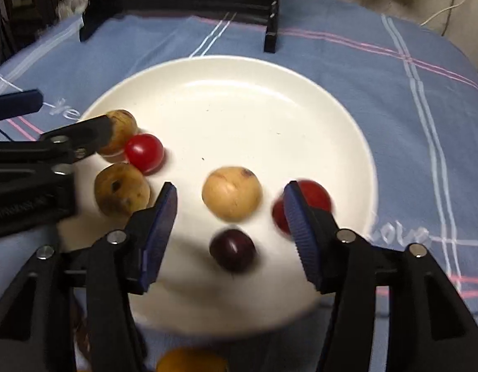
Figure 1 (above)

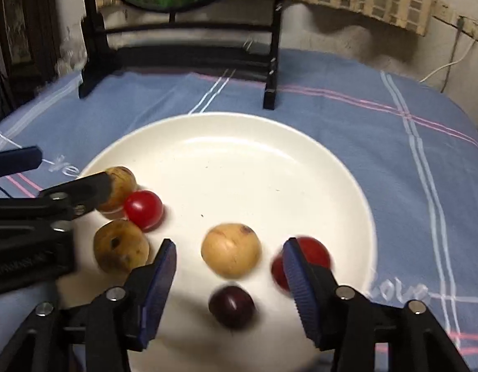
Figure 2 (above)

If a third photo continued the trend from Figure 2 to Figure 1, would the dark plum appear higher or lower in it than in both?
higher
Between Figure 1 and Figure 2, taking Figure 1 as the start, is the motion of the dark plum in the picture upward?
no
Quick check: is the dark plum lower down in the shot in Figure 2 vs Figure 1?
yes
